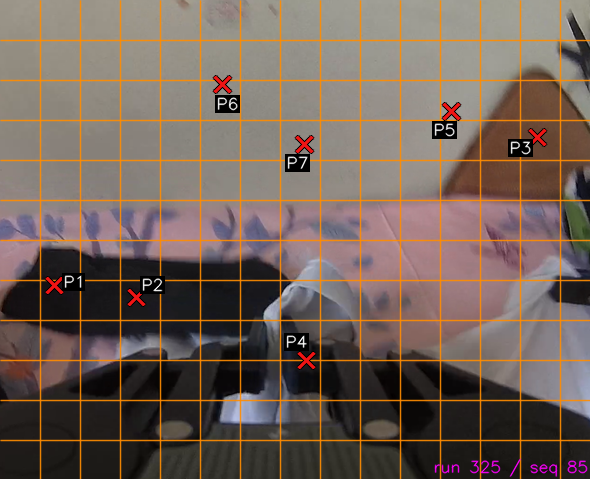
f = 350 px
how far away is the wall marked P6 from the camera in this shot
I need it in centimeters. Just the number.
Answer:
26.7
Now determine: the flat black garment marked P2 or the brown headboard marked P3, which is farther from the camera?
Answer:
brown headboard
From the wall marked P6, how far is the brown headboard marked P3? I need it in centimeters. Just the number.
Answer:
38.7
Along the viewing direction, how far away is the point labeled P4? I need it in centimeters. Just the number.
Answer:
10.0
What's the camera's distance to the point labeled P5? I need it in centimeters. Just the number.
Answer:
33.1
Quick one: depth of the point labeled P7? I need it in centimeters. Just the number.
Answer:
32.1
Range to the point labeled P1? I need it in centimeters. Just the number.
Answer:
23.7
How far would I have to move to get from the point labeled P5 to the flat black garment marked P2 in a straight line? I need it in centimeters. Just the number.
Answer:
35.2
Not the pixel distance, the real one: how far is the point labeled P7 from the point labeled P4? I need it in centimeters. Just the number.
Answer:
25.5
